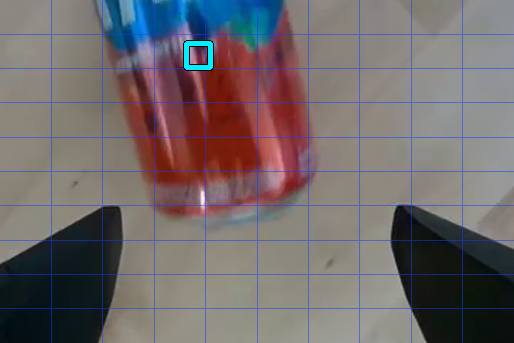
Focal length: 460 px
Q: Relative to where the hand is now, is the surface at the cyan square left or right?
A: left
